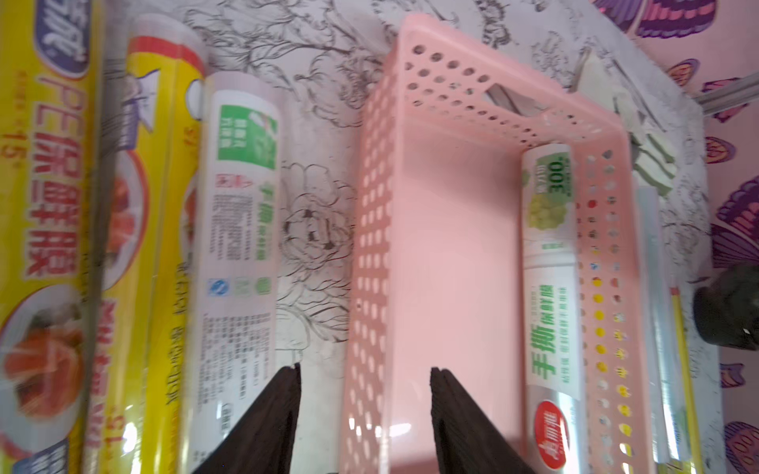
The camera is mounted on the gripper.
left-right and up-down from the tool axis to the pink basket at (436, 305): right: 0.062 metres and down: 0.078 metres
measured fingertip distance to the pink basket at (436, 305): 0.161 metres
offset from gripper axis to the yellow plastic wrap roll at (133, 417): left: 0.113 metres and down: 0.044 metres
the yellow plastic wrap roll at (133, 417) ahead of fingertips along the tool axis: 0.014 metres
